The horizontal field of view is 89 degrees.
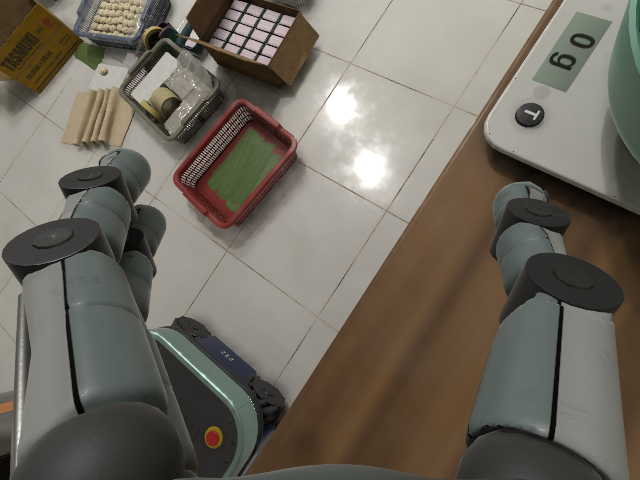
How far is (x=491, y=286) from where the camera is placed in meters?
0.231

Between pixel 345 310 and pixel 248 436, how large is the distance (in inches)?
16.57

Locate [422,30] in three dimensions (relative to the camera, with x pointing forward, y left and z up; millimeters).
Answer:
(1121, -352, 720)

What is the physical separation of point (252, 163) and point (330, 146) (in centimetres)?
29.1

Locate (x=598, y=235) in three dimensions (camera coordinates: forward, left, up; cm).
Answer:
(22.1, -18.8, 0.3)

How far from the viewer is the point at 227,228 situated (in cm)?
116.5

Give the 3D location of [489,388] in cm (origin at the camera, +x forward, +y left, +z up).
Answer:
(6.0, -3.1, -2.7)

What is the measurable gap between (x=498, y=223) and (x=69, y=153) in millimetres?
1802

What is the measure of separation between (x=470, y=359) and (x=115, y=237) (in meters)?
0.228

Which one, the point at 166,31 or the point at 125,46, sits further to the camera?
the point at 125,46

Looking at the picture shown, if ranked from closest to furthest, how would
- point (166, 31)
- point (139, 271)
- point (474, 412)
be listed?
point (474, 412) → point (139, 271) → point (166, 31)

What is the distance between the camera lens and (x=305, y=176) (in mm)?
1127

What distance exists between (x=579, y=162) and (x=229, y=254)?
105.4 cm

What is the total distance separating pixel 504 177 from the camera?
0.243 m

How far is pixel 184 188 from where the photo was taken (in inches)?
44.25

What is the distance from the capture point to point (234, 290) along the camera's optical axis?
1112 millimetres

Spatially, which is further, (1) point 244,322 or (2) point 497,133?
(1) point 244,322

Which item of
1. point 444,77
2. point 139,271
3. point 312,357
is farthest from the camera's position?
point 444,77

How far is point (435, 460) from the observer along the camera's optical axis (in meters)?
0.220

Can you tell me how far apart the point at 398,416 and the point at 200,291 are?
3.387 ft

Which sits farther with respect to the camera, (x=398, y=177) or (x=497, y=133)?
(x=398, y=177)

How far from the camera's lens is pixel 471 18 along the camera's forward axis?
108.4 cm

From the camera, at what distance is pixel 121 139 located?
1.367 metres
